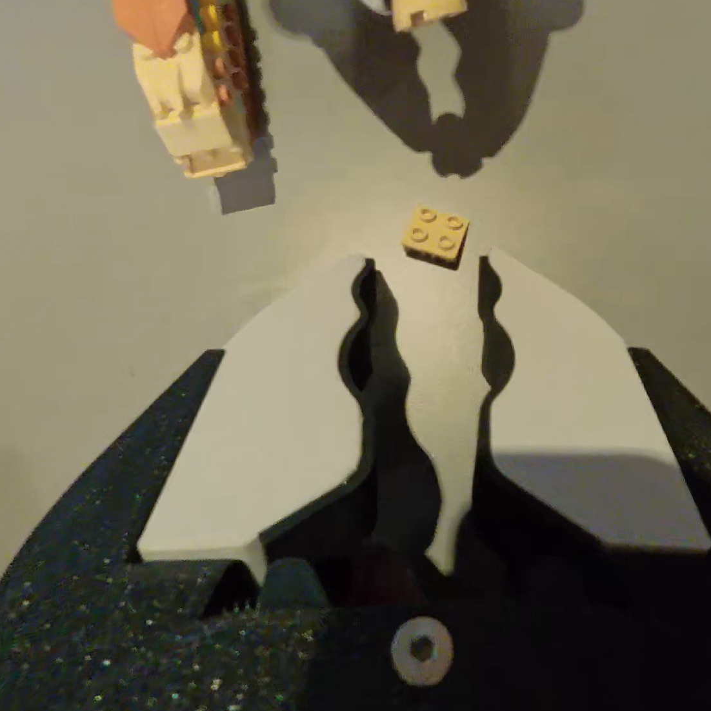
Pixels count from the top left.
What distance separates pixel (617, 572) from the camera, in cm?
6.1cm.
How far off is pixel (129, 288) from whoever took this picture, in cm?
16.2cm.
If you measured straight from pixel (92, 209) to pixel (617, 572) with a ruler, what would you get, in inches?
6.6in.
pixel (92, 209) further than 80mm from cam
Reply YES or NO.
YES.
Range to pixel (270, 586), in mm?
64mm.
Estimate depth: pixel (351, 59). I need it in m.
0.157m.
